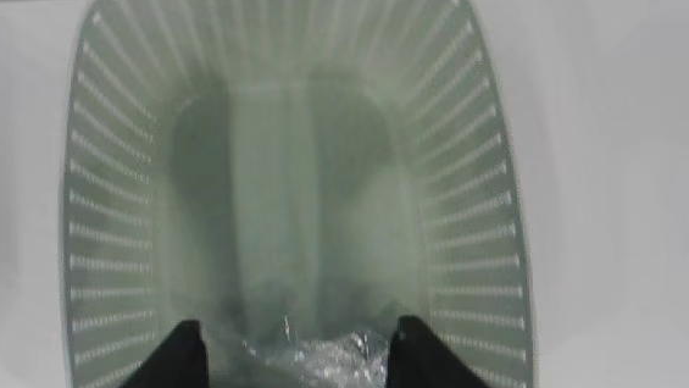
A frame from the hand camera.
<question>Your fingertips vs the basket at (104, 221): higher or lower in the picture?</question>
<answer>lower</answer>
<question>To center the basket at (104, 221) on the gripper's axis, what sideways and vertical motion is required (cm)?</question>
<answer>left: 7.3, down: 2.8</answer>
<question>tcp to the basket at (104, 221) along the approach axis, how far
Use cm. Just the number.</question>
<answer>11.4</answer>
